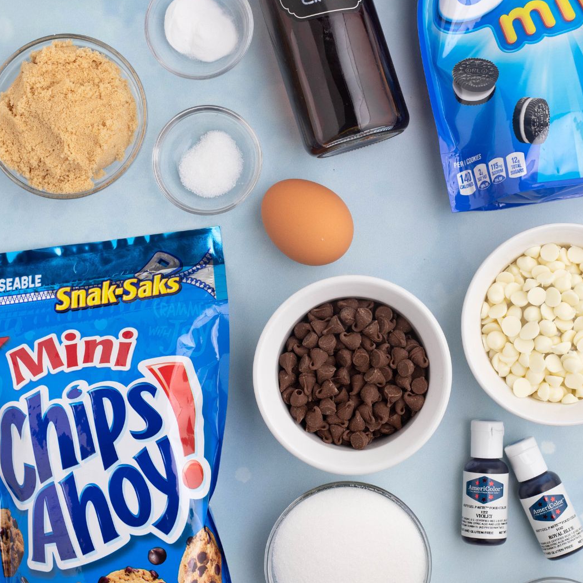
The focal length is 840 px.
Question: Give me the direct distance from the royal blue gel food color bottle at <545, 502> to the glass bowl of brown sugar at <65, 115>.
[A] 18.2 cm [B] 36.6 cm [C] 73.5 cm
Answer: B

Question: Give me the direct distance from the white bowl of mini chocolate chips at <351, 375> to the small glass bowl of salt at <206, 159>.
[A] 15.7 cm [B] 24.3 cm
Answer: A

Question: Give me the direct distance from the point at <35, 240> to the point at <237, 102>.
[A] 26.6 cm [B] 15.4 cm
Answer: B

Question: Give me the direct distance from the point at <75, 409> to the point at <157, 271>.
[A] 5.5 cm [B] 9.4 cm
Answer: B

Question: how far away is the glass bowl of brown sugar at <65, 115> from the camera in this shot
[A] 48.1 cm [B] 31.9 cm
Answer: A

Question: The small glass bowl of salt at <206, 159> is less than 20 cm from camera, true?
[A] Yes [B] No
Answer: B

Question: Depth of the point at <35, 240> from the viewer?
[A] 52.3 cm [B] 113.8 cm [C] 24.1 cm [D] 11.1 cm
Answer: A

